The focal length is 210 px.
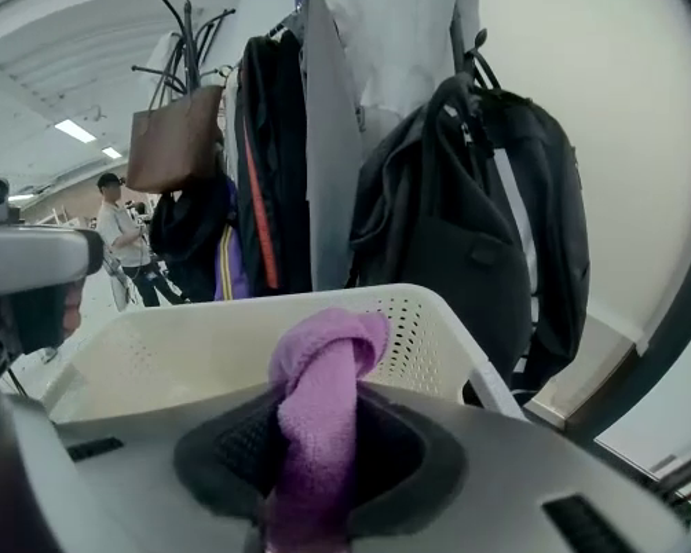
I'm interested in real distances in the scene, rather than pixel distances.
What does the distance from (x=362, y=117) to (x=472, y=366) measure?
44.4 cm

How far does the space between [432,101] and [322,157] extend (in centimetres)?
17.4

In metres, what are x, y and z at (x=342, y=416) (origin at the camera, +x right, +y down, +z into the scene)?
(0.000, 0.066, 0.087)

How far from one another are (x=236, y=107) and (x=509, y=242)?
0.582 m

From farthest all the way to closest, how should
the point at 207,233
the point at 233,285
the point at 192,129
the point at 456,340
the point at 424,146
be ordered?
the point at 233,285
the point at 207,233
the point at 192,129
the point at 424,146
the point at 456,340

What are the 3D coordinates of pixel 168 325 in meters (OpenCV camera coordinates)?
(-0.192, 0.053, 0.176)

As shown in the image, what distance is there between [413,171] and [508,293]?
23.2cm

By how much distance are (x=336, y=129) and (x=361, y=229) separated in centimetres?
18.2

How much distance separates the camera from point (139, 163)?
0.397 m

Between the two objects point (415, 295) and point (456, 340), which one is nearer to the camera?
point (456, 340)

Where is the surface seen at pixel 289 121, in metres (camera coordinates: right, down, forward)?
(-0.101, -0.304, 0.343)

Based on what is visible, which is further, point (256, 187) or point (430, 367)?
point (256, 187)

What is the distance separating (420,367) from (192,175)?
602 mm

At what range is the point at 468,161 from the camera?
0.203 metres

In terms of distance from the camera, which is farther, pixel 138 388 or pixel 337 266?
pixel 337 266

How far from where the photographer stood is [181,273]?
61.4 centimetres

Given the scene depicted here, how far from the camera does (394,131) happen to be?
34.5 centimetres

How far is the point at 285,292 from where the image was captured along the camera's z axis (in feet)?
1.842

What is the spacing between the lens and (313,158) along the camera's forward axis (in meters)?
0.299

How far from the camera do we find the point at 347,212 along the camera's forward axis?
0.365 metres

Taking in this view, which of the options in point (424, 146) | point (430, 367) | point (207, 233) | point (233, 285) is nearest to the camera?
point (430, 367)

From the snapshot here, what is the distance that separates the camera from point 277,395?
3.47 inches

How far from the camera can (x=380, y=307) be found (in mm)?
189
